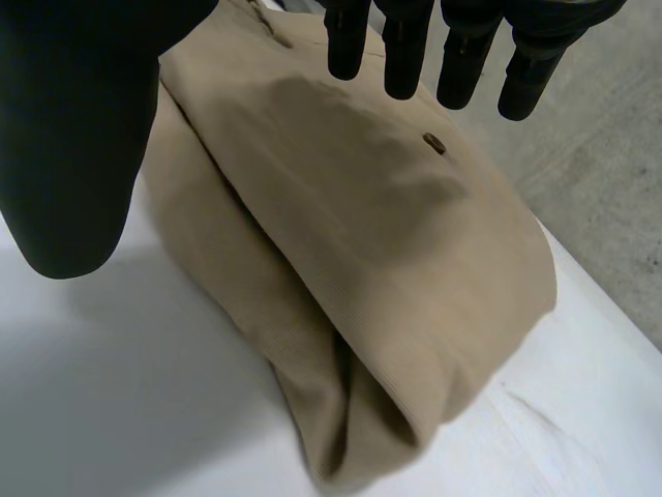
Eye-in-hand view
Question: Quick one: depth of the point at x=580, y=207?
(A) 0.914 m
(B) 1.285 m
(C) 0.650 m
(D) 1.806 m
Answer: (C) 0.650 m

Question: Which is nearer to the camera, would you say: the point at x=633, y=433 or the point at x=576, y=139?
(A) the point at x=576, y=139
(B) the point at x=633, y=433
Answer: (B) the point at x=633, y=433

Question: Find the real distance, not the image one, between the point at x=652, y=285 and the point at x=511, y=175.
(A) 0.505 m
(B) 0.954 m
(C) 0.268 m
Answer: (C) 0.268 m

